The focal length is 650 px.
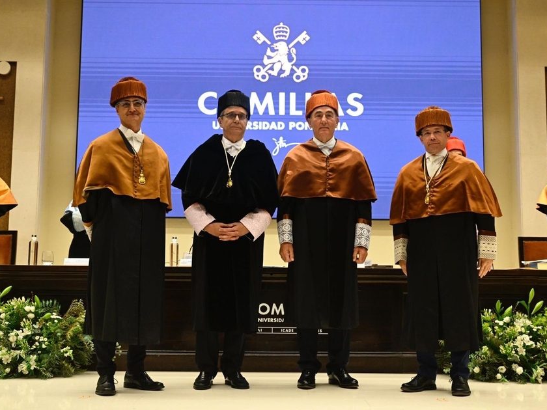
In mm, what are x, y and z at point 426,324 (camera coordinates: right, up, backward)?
(859, -672, -3667)

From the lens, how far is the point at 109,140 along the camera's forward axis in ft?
12.0

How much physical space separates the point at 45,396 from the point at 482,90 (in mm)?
6184

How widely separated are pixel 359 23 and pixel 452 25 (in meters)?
1.09

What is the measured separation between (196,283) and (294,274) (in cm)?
57

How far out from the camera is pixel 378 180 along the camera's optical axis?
7.47 metres

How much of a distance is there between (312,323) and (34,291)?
213 centimetres

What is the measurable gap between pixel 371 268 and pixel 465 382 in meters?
1.26

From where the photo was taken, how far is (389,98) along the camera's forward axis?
7.58m

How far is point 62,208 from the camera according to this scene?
7.72 metres

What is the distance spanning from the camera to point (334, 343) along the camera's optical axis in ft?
12.5

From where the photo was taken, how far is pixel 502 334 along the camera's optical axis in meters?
4.20

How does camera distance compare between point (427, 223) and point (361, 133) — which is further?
point (361, 133)

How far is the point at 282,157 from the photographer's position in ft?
24.6

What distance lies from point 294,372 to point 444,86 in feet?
14.3

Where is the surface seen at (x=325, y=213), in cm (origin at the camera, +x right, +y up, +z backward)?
(31, -5, -385)

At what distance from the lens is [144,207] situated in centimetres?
363

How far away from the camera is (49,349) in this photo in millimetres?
4191

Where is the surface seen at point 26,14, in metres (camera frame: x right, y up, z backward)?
(-2.87, 2.21, -7.63)

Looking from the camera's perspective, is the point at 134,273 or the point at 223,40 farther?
the point at 223,40
